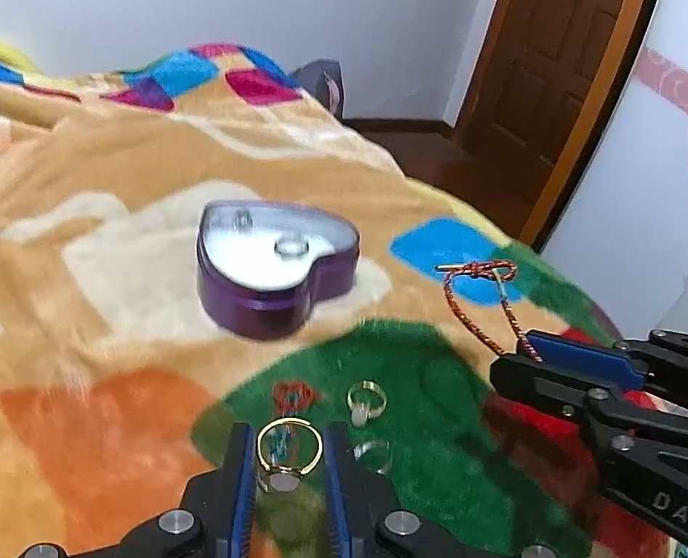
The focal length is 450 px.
Query: Distance of the open purple heart-shaped tin located at (277, 268) from the lens?
a) 247 millimetres
b) 113 millimetres
c) 52 millimetres
Result: a
Query: Tell me which of the colourful fleece blanket located at (15, 308) and the wooden door located at (567, 25) is more distant from the lens.
a) the colourful fleece blanket
b) the wooden door
Result: b
Query: How far is the surface at (504, 131) from where the picture was taken?
a) 934 millimetres
b) 4173 millimetres
c) 1974 millimetres
Result: c
Query: Length of the straight line joining the wooden door located at (567, 25) and the colourful fleece blanket located at (15, 308)?
a) 772 millimetres
b) 2072 millimetres
c) 3394 millimetres
d) 1265 millimetres
Result: b
Query: Which has the lower depth value, the surface at (167, 453) or the surface at (295, 327)?
a) the surface at (295, 327)
b) the surface at (167, 453)
Result: b
Query: How far into the scene is the surface at (656, 304), counting from the camera?
a) 3518 millimetres
b) 6605 millimetres
c) 998 millimetres
d) 1874 millimetres
Result: c
